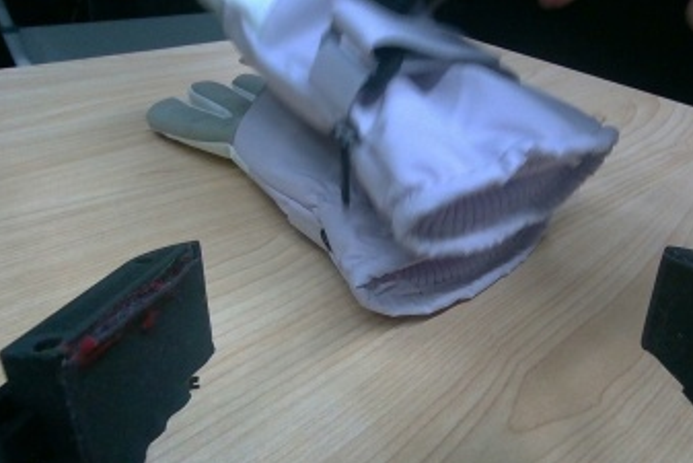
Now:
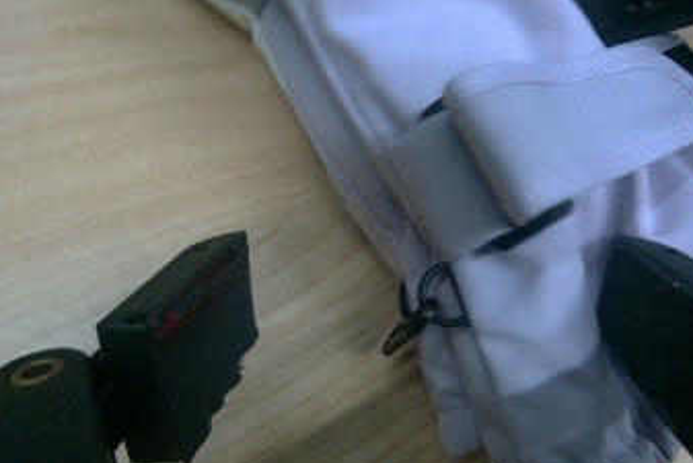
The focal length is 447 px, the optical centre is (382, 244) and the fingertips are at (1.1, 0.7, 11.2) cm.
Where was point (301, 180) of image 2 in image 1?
[261, 222]
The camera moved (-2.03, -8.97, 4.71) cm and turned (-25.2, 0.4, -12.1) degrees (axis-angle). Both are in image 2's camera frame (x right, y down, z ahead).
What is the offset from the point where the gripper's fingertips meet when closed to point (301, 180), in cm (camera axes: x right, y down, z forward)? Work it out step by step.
Match in image 1: (261, 222)
Lens distortion: small
Corrected for the turn = (261, 222) rotated by (25.2, -0.4, 12.1) degrees = (271, -24)
Disparity in y = -24 - 180 = -204 px
Pixels from centre = -24 - 244 = -268 px
Depth = (focal length × move down - pixels from centre × move ahead) / disparity = (447 × (-8.97) - (-268) × 4.71) / (-204) = (-4009.59 - (-1262.28)) / (-204) = -2747.31 / (-204) = 13.5 cm
Right of the camera = (x - centre x) × depth / focal length = (301 - 382) × 13.5 / 447 = -2.4 cm
Down from the camera = (y - centre y) × depth / focal length = (180 - 244) × 13.5 / 447 = -1.9 cm
Offset = (right, down, depth) - fingertips = (-2.4, -1.9, 13.5) - (1.1, 0.7, 11.2) = (-3.5, -2.6, 2.3) cm
Between the fingers? no
